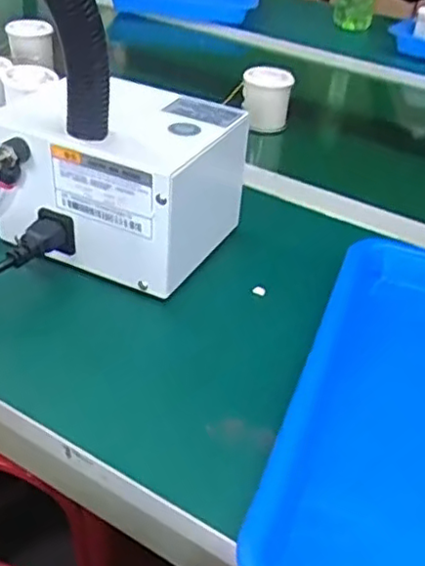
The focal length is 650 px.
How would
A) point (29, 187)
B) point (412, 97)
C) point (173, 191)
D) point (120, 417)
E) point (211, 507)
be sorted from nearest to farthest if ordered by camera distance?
point (211, 507), point (120, 417), point (173, 191), point (29, 187), point (412, 97)

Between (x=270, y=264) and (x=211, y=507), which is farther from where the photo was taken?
(x=270, y=264)

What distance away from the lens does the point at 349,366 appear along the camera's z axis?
420mm

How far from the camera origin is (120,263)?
487 millimetres

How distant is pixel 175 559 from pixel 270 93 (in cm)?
53.9

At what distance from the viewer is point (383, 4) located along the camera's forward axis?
1.50m

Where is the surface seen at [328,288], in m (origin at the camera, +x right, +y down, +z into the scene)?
(0.086, 0.005, 0.484)

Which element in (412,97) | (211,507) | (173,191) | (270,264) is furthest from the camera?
(412,97)

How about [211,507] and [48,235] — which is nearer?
[211,507]

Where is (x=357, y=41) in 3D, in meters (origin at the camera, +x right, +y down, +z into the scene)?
(0.259, -0.430, 1.216)

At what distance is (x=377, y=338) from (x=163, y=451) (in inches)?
6.95

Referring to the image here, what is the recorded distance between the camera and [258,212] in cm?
60.9

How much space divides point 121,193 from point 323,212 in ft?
0.78

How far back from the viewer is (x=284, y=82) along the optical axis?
0.75m

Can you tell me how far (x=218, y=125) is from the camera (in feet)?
1.60

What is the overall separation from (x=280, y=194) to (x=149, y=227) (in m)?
0.23

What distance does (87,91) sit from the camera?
0.44m

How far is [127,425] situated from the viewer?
393mm

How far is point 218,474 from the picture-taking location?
357 mm

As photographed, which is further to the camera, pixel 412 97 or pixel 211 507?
pixel 412 97

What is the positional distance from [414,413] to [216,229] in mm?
222

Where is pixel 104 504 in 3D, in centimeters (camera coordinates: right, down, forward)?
(-6.7, 13.6, 38.3)

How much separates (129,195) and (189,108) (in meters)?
0.10
